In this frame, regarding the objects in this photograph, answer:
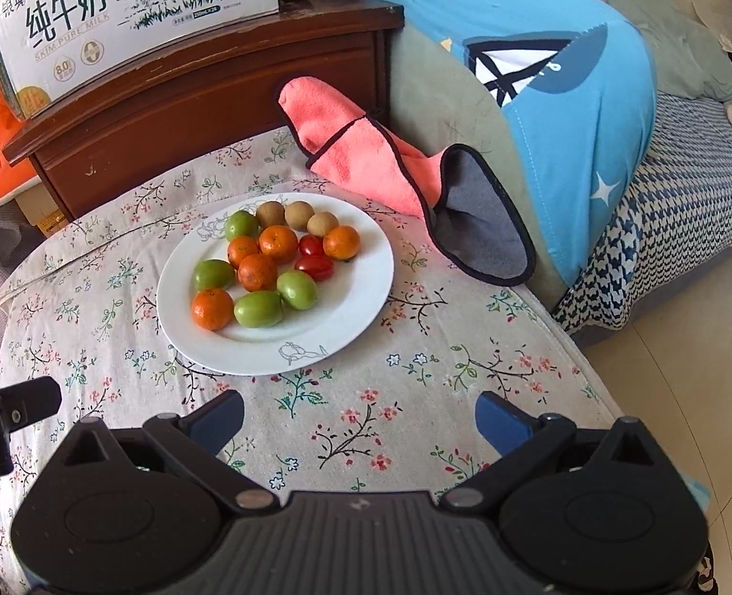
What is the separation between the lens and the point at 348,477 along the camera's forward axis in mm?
198

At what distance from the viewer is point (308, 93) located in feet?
1.11

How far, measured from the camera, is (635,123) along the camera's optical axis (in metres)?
0.15

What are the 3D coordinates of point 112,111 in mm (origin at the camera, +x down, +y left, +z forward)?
(-206, 274, 277)

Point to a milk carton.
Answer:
[100, 31]

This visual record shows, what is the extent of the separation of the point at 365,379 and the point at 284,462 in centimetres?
7.8

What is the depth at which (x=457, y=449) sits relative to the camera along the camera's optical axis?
20.7cm

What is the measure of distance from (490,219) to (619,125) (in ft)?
0.47

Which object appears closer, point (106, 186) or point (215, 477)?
point (215, 477)

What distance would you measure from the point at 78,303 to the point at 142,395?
0.16 metres

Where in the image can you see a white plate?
[344, 318]

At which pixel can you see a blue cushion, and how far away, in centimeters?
(579, 132), 18.3 centimeters

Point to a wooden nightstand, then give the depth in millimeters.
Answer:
[195,98], 317 millimeters

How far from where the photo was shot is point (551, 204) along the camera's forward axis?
0.763ft

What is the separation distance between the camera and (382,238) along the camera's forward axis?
30.5 centimetres

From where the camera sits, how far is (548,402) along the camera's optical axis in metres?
0.22

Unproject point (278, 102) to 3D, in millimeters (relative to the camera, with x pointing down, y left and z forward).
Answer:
(-219, 96, 349)

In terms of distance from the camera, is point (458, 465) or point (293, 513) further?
point (458, 465)

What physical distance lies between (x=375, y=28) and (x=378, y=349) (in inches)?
13.58

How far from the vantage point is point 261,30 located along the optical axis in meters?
0.28

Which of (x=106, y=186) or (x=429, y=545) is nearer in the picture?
(x=429, y=545)
